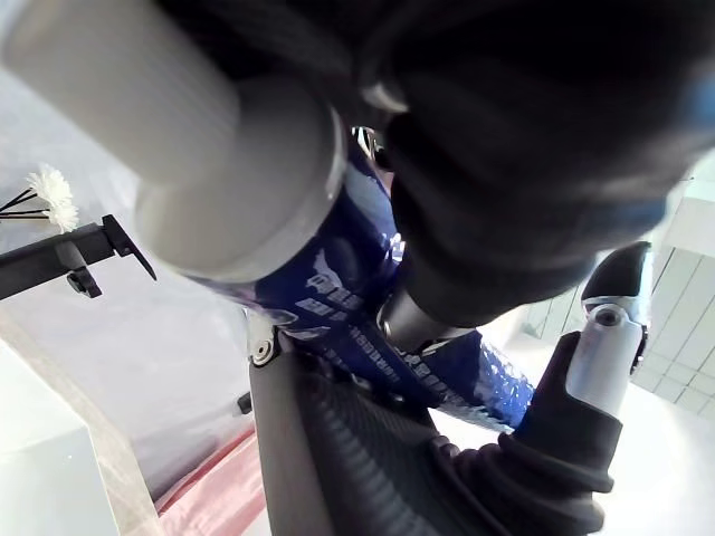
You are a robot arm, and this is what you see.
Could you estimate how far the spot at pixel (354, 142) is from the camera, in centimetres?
8.1 centimetres.
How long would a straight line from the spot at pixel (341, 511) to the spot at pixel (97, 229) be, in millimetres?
504 millimetres.
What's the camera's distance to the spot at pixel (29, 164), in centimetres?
39.6 centimetres.
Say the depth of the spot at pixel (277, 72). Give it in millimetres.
65 millimetres.
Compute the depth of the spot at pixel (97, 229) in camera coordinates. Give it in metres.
0.425 metres.
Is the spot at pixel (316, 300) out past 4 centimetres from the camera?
Yes.
